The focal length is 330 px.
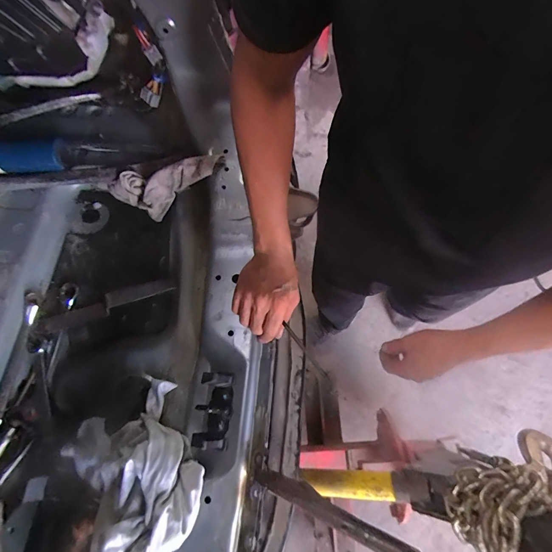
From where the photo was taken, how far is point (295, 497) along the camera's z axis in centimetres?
38.2

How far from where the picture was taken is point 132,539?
37.9 cm

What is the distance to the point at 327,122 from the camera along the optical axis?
163.2 centimetres

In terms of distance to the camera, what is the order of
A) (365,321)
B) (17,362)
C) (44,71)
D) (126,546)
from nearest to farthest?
(126,546), (17,362), (44,71), (365,321)

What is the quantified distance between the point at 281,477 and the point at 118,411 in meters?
0.251

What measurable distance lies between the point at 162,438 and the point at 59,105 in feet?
2.219

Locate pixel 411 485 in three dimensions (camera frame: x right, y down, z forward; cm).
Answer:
(28.2, 43.7, 67.7)

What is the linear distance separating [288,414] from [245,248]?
0.943 ft

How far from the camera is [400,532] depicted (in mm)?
1078

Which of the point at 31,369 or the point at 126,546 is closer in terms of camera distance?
the point at 126,546

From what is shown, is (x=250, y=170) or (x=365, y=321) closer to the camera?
(x=250, y=170)

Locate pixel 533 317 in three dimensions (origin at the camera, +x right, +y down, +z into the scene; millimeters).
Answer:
(287, 46, 362)

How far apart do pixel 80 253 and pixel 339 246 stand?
50.7 centimetres

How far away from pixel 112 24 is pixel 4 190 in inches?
15.84

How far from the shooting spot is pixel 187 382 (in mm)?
504

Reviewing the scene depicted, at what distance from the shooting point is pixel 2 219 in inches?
25.34

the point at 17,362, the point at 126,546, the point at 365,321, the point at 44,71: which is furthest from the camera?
the point at 365,321

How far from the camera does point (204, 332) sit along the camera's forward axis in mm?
506

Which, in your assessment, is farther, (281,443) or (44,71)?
(44,71)

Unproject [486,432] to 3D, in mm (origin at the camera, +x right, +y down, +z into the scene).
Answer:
(768, 570, 1189)

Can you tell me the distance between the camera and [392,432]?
92.3 cm

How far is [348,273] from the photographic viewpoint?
604 millimetres

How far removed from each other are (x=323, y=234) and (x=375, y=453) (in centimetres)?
68.3
